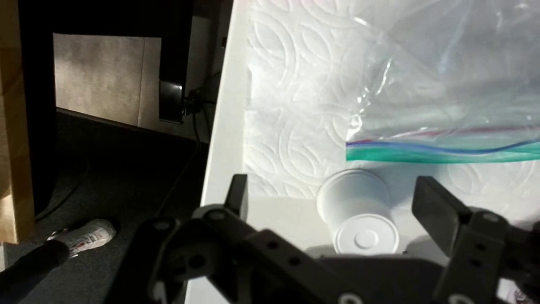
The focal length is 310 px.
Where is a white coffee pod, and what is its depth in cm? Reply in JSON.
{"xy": [358, 210], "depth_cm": 18.4}
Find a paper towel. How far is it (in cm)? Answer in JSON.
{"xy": [291, 127], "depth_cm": 21.2}
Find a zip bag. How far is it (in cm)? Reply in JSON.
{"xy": [455, 101], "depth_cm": 19.9}
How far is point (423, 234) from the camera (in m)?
0.23
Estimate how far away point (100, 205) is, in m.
1.33
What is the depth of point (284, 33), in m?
0.20
